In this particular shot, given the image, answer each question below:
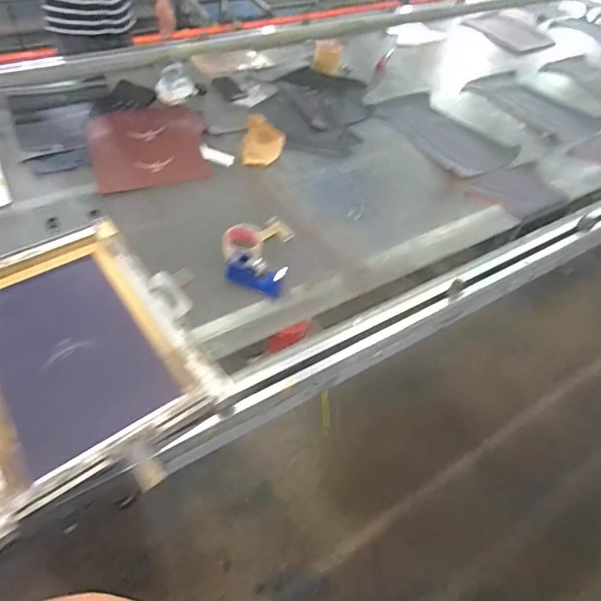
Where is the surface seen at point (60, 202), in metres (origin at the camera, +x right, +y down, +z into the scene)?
(-0.604, -0.246, 1.015)

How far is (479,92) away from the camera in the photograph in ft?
5.20

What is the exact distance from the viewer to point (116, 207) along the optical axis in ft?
3.48

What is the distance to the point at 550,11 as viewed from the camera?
6.965 feet

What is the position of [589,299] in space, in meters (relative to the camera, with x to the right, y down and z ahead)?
(1.267, -0.014, 2.047)

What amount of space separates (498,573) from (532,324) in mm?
1033

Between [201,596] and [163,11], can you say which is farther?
[163,11]

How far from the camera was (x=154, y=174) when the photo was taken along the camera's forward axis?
1.14 m

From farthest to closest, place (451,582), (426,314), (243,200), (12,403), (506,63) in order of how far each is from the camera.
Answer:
(506,63) → (451,582) → (243,200) → (426,314) → (12,403)

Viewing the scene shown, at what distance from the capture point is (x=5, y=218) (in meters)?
0.95

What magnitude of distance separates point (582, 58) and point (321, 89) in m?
1.19

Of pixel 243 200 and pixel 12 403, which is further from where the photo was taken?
pixel 243 200

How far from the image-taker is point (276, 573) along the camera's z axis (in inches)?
49.60

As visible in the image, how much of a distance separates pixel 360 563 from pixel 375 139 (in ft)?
4.12

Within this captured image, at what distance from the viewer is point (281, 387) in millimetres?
796

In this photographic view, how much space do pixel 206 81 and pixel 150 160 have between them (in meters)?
0.42

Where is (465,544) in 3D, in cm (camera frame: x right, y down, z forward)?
(47.2, 70.7, 135.5)

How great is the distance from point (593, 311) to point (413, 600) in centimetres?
144.9

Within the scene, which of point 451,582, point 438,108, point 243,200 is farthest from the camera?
point 438,108

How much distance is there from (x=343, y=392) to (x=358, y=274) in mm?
741

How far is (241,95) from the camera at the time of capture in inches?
53.70

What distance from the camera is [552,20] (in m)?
2.07

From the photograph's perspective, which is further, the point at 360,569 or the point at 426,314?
the point at 360,569
